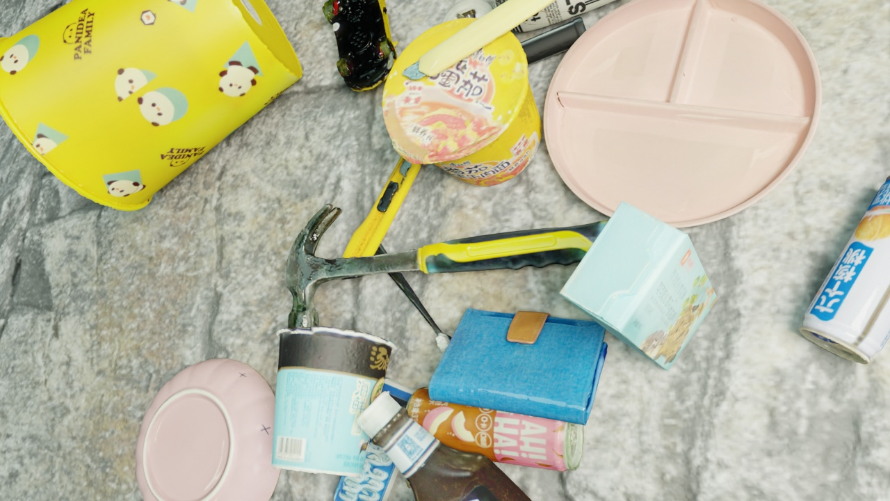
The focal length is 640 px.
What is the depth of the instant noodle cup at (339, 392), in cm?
57.7
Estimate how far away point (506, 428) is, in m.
0.52
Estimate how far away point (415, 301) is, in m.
0.63
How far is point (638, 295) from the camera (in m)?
0.44
